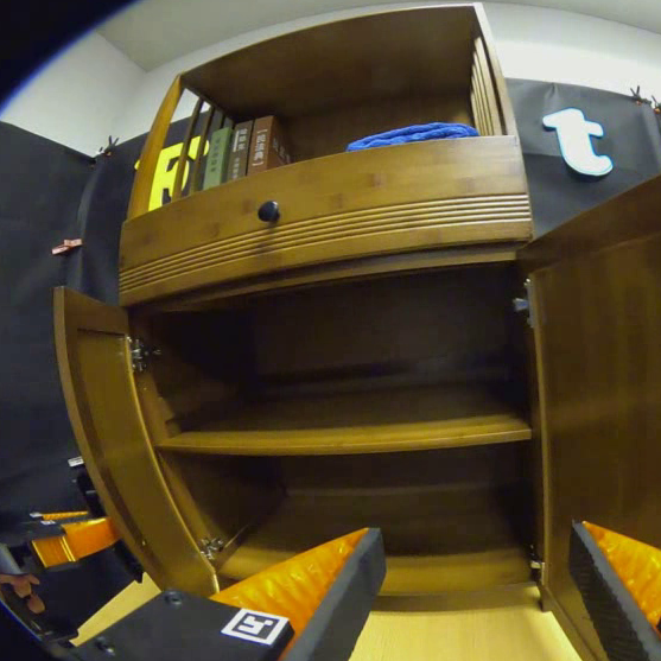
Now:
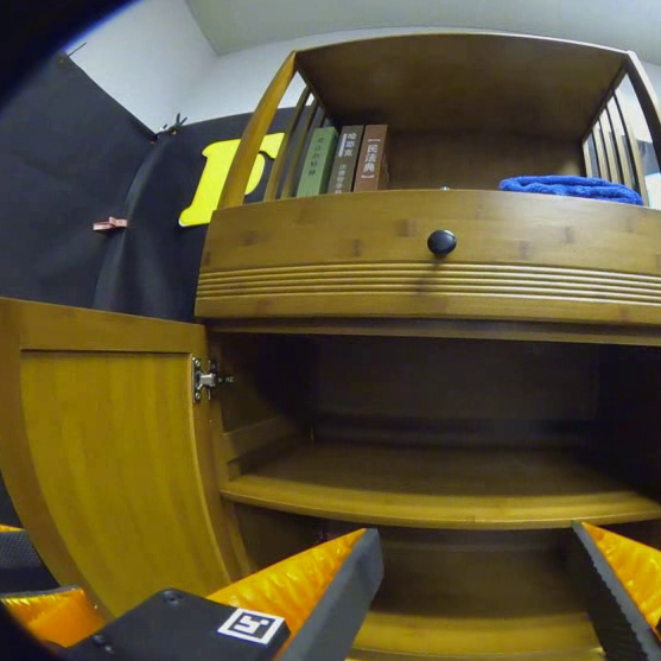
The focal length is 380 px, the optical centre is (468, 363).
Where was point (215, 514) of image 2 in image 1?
[162, 466]
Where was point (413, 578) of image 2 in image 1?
[358, 520]
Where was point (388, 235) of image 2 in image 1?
[237, 214]
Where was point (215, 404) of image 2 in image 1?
[146, 374]
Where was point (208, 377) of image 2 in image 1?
[136, 352]
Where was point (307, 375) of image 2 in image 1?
[242, 345]
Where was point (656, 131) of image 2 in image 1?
[491, 67]
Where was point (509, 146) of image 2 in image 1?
[398, 108]
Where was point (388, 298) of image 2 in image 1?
[240, 262]
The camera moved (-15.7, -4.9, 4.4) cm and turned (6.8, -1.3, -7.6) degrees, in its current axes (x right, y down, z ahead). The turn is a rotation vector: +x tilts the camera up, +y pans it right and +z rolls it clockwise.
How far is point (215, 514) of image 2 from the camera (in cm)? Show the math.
In image 1: (162, 466)
Lens distortion: too large to triangulate
Depth ~ 33.3 cm
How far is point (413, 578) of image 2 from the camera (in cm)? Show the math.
In image 1: (358, 520)
Lens distortion: too large to triangulate
Depth ~ 61.6 cm
